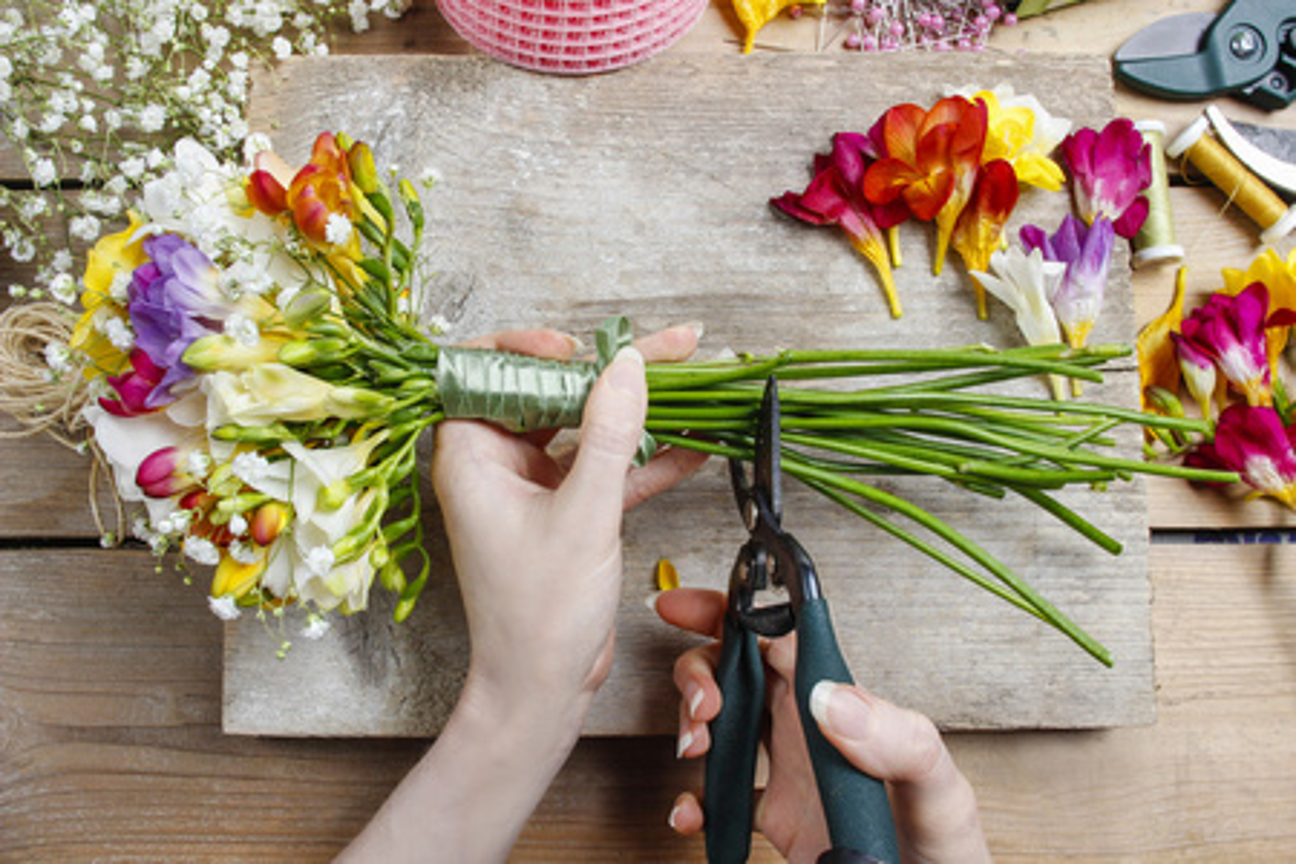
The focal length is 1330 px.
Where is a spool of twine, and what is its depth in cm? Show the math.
Location: (1159, 205)
Edge pixels: (1156, 122), (1159, 263)
Apparent size = √((1159 - 1156)² + (263 - 122)²) = 141 px
Real size ≈ 6.4 cm
Depth = focal length × real size / apparent size = 1330 × 6.4 / 141 = 60.4 cm
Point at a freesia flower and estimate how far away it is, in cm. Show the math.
Location: (283, 398)
Edge pixels: (205, 390), (390, 401)
Apparent size = √((390 - 205)² + (401 - 390)²) = 185 px
Real size ≈ 6.1 cm
Depth = focal length × real size / apparent size = 1330 × 6.1 / 185 = 43.9 cm
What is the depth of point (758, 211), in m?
0.581
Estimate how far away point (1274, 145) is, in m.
0.623
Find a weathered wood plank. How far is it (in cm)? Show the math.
Location: (761, 289)
Edge pixels: (286, 64), (1150, 704)
Apparent size = √((1150 - 286)² + (704 - 64)²) = 1075 px
Real size ≈ 46.7 cm
Depth = focal length × real size / apparent size = 1330 × 46.7 / 1075 = 57.8 cm
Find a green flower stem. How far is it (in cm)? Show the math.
Location: (957, 545)
Edge pixels: (787, 462), (1110, 655)
Apparent size = √((1110 - 787)² + (655 - 462)²) = 376 px
Real size ≈ 14.6 cm
Depth = focal length × real size / apparent size = 1330 × 14.6 / 376 = 51.6 cm
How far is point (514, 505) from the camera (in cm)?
48.5
